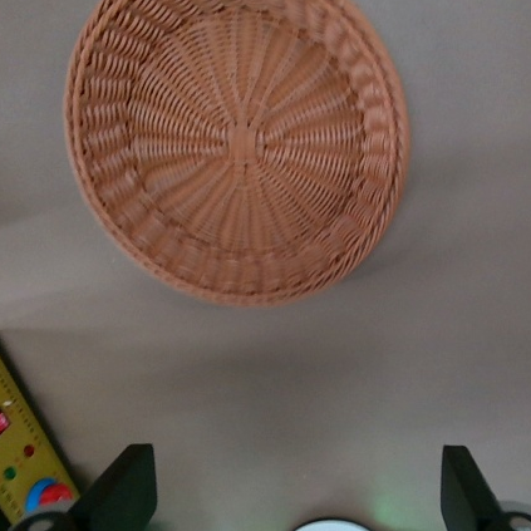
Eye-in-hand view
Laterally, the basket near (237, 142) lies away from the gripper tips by eight centimetres to the left.
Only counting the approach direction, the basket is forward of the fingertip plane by thirty-two centimetres.
